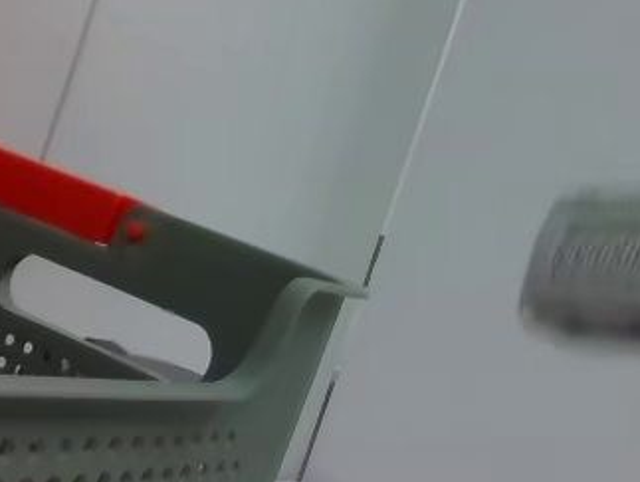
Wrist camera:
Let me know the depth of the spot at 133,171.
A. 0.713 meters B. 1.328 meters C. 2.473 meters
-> A. 0.713 meters
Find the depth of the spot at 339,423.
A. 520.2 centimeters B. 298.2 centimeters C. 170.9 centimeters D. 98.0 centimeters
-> D. 98.0 centimeters
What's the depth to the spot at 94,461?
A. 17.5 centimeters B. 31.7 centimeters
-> B. 31.7 centimeters
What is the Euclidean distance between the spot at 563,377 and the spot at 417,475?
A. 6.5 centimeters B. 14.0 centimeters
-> B. 14.0 centimeters
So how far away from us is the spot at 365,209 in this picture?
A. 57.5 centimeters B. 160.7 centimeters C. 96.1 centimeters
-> C. 96.1 centimeters
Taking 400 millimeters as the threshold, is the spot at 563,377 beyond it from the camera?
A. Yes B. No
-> A. Yes
